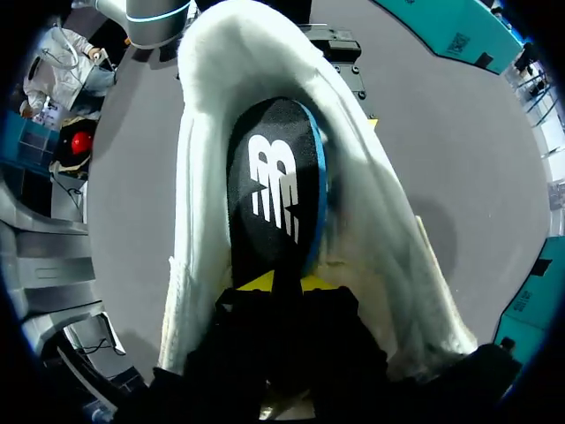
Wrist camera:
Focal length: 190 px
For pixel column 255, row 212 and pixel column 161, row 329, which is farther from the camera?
pixel column 161, row 329
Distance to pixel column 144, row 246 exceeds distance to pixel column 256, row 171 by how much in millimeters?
50 mm
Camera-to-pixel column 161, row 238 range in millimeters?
155 mm
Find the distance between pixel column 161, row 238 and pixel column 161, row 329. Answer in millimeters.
114 mm
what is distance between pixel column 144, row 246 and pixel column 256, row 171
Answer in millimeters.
160 mm
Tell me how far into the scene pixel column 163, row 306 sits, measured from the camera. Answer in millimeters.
147 mm
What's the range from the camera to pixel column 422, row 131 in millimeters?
135 mm
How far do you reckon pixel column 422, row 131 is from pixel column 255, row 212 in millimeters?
167 mm
